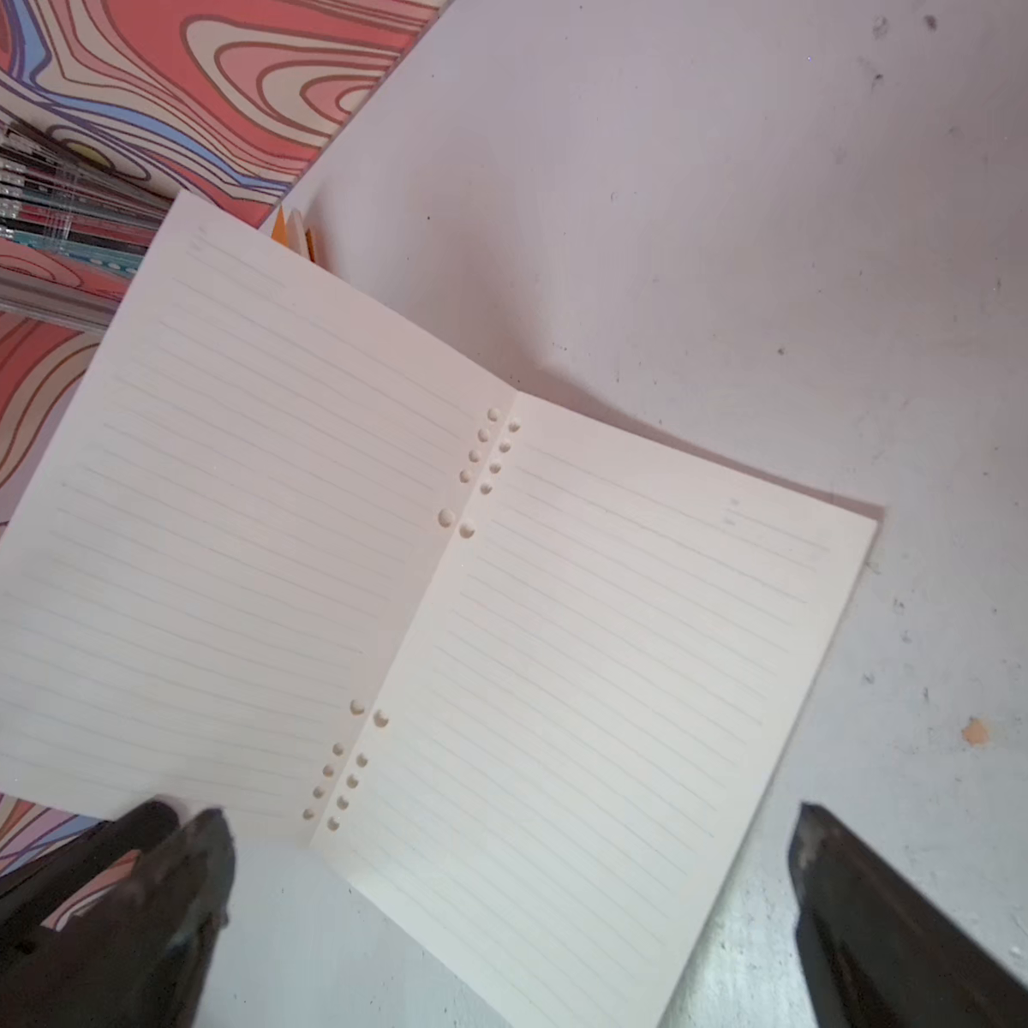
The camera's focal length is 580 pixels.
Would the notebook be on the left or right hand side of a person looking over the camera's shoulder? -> left
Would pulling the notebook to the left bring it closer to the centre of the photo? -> no
